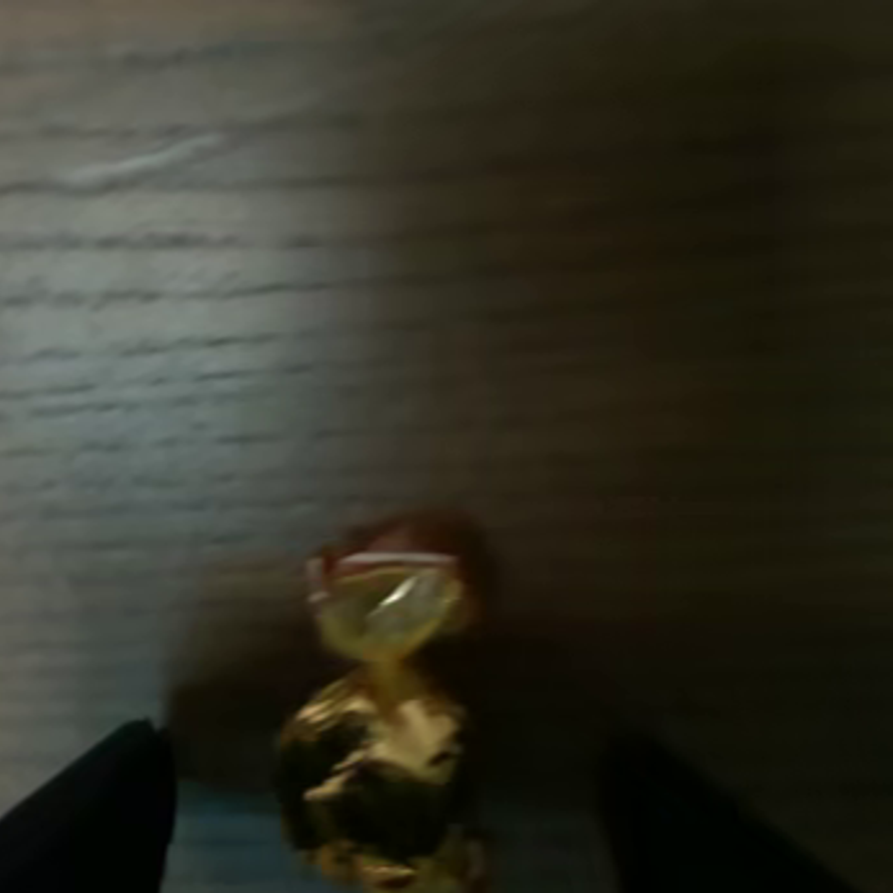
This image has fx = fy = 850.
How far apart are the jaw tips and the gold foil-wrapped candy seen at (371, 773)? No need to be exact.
The distance from the fingertips to the gold foil-wrapped candy seen at (371, 773) is 1 centimeter.
